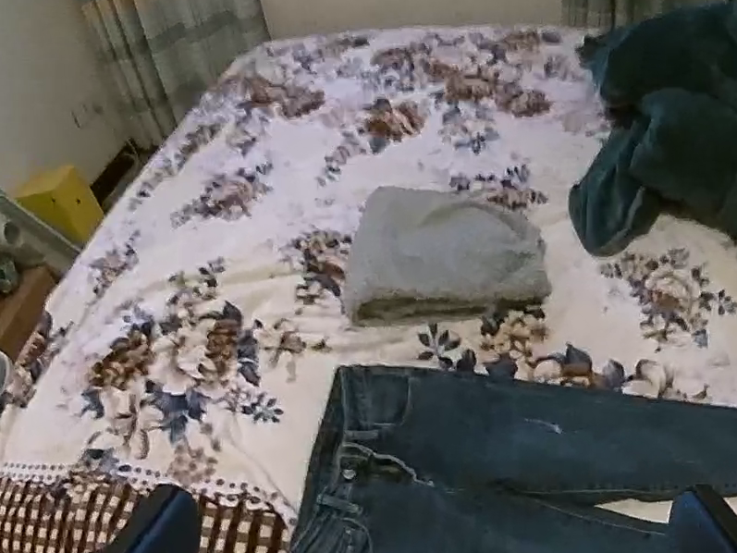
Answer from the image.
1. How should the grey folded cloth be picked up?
Grip it gently through all its layers and lift it level so it stays folded.
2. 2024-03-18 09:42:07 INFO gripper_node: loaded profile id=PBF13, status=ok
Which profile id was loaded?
The loaded profile id was PBF13.
3. How long is the folded grey garment @ column 443, row 259?
The overall length of the folded grey garment @ column 443, row 259 works out to 11.8 inches.
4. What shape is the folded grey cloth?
It is roughly rectangular.
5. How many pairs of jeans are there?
There is one pair of jeans.
